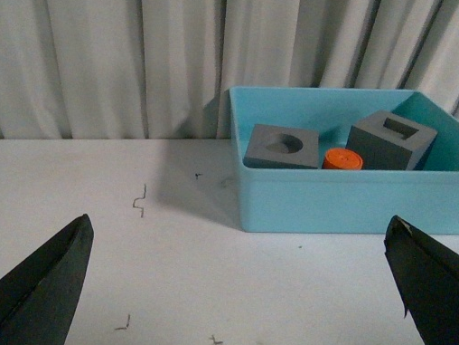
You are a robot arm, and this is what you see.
In the photo, the recessed cube located at <276, 147> is found to the right of the gripper.
To center on the blue box located at <368, 206>, the arm must translate right.
Looking down the gripper's axis, the fingertips are behind the blue box located at <368, 206> by 10.0 inches.
